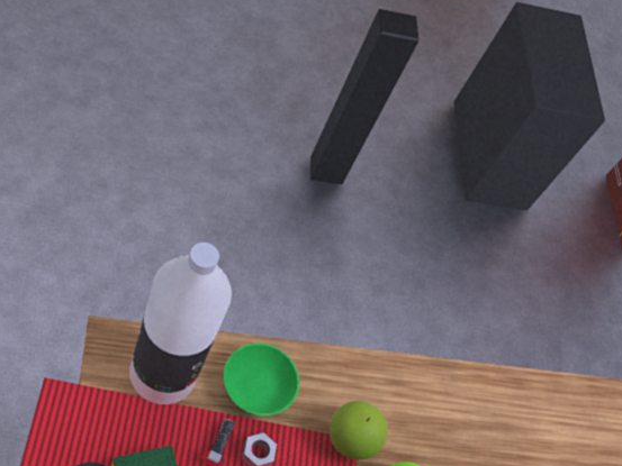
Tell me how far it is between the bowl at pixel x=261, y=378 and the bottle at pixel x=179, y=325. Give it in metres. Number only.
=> 0.3
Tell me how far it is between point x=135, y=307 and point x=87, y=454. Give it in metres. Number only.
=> 1.1
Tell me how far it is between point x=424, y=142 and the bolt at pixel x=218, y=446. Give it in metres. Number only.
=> 1.8
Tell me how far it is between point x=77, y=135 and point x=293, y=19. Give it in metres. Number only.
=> 0.8
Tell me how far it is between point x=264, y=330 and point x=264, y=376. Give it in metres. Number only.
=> 1.1
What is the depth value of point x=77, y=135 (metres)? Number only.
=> 2.4
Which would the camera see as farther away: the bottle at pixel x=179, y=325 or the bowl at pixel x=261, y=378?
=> bowl
